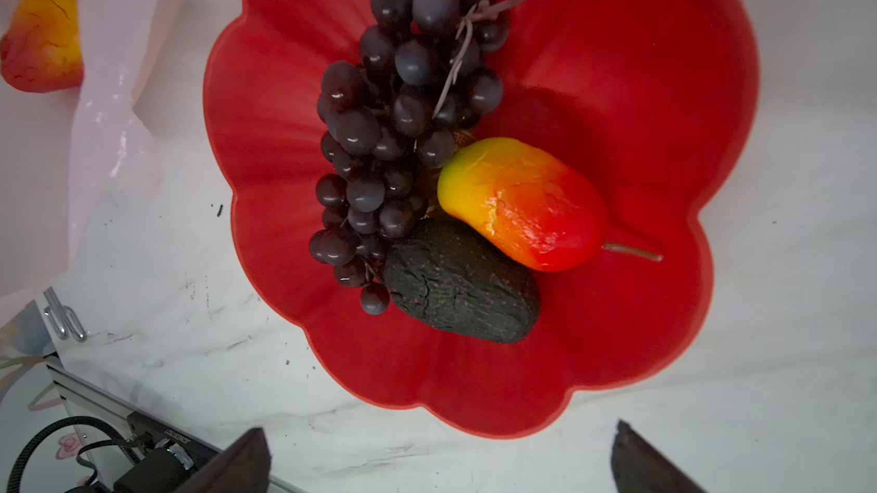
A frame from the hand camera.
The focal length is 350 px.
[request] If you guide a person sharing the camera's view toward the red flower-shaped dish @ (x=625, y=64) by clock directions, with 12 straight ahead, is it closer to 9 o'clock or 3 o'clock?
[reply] 3 o'clock
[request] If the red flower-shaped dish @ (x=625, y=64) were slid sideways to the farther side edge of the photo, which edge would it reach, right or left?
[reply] left
